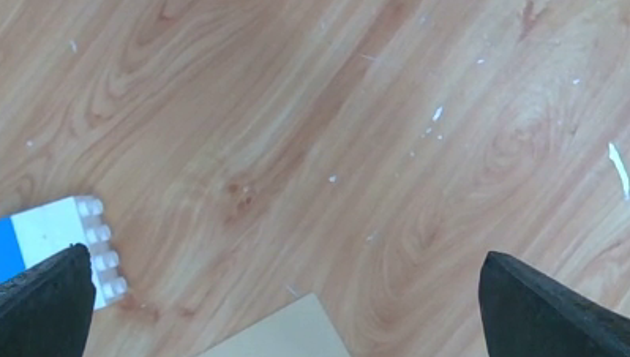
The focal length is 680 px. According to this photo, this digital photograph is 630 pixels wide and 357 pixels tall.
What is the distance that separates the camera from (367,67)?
15.61 inches

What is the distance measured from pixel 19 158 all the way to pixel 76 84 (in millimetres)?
57

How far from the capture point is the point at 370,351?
39.5 cm

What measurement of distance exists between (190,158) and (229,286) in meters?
0.079

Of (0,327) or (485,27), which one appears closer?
(0,327)

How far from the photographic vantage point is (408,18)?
0.395 meters

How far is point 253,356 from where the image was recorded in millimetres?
398

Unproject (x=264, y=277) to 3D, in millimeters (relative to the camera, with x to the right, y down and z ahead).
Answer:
(-30, 58, 398)

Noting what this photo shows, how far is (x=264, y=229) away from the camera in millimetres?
399

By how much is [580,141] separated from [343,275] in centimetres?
15.4

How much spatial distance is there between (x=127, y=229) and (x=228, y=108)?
0.309ft

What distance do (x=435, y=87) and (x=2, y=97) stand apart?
0.259m

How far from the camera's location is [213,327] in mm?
400

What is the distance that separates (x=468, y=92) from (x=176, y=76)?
17.0 centimetres

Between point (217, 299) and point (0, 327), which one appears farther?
point (217, 299)

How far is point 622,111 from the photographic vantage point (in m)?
0.389

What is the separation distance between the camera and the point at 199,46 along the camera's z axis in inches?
15.81

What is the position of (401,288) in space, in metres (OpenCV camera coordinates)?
(0.049, 0.063, 0.394)

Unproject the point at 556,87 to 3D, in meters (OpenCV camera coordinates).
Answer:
(0.136, -0.051, 0.391)

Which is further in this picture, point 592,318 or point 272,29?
point 272,29

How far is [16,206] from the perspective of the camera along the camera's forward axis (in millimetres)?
407
